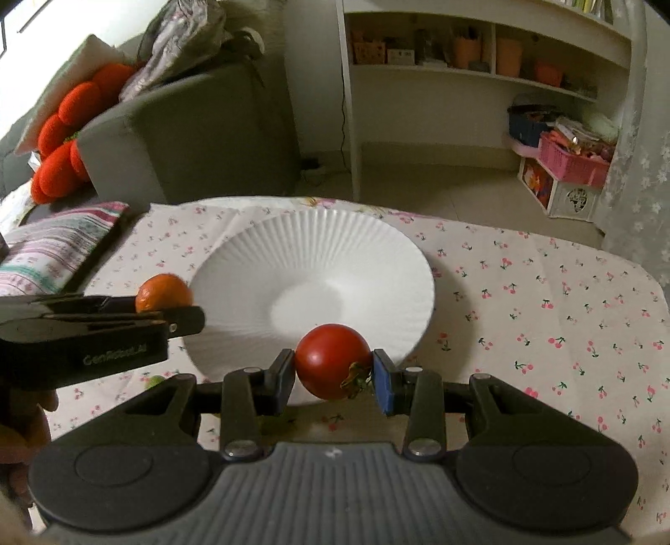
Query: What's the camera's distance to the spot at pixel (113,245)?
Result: Approximately 0.416 metres.
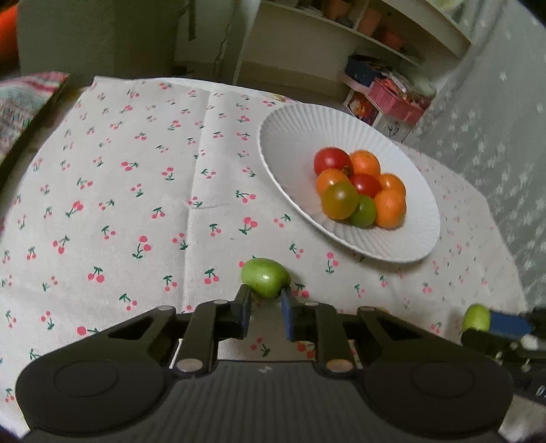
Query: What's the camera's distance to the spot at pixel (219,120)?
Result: Approximately 0.272 metres.
